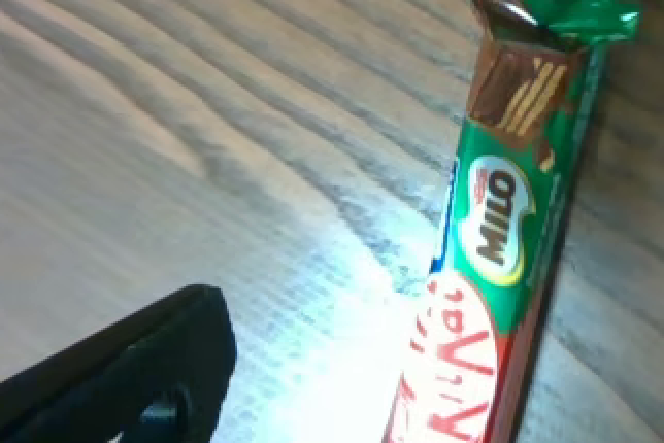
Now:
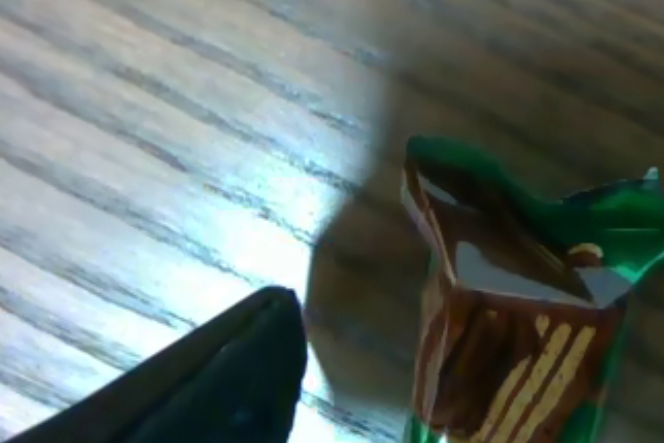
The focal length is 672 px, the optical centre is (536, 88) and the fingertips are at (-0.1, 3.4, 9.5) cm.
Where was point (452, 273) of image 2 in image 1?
[491, 35]
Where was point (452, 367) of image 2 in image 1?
[487, 85]
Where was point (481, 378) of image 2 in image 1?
[503, 92]
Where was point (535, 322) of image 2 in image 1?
[533, 60]
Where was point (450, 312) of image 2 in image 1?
[487, 52]
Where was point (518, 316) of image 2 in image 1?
[524, 57]
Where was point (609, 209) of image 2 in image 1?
[579, 8]
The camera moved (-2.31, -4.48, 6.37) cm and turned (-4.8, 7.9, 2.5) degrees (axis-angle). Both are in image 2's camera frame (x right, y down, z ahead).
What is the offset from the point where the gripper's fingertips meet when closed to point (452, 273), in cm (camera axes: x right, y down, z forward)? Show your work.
Same point in image 1: (491, 35)
Lens distortion: small
With the camera's turn undone = (491, 35) rotated by (4.8, -7.9, -2.5) degrees = (392, -20)
Disparity in y = -20 − 273 = -293 px
Pixels from centre = -20 − 88 = -108 px
Depth = (focal length × move down − pixels from centre × move ahead) / disparity = (672 × (-4.48) − (-108) × 6.37) / (-293) = (-3010.56 − (-687.96)) / (-293) = -2322.6 / (-293) = 7.9 cm
Right of the camera = (x − centre x) × depth / focal length = (452 − 536) × 7.9 / 672 = -1.0 cm
Down from the camera = (y − centre y) × depth / focal length = (273 − 88) × 7.9 / 672 = 2.2 cm
Offset = (right, down, depth) − fingertips = (-1.0, 2.2, 7.9) − (-0.1, 3.4, 9.5) = (-0.9, -1.2, -1.6) cm
Between the fingers? maybe
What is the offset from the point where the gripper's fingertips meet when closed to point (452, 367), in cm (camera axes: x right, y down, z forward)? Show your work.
Same point in image 1: (487, 85)
Lens distortion: small
With the camera's turn undone = (487, 85) rotated by (4.8, -7.9, -2.5) degrees = (391, 32)
Disparity in y = 32 − 367 = -335 px
Pixels from centre = 32 − 88 = -56 px
Depth = (focal length × move down − pixels from centre × move ahead) / disparity = (672 × (-4.48) − (-56) × 6.37) / (-335) = (-3010.56 − (-356.72)) / (-335) = -2653.84 / (-335) = 7.9 cm
Right of the camera = (x − centre x) × depth / focal length = (452 − 536) × 7.9 / 672 = -1.0 cm
Down from the camera = (y − centre y) × depth / focal length = (367 − 88) × 7.9 / 672 = 3.3 cm
Offset = (right, down, depth) − fingertips = (-1.0, 3.3, 7.9) − (-0.1, 3.4, 9.5) = (-0.9, -0.1, -1.6) cm
Between the fingers? yes
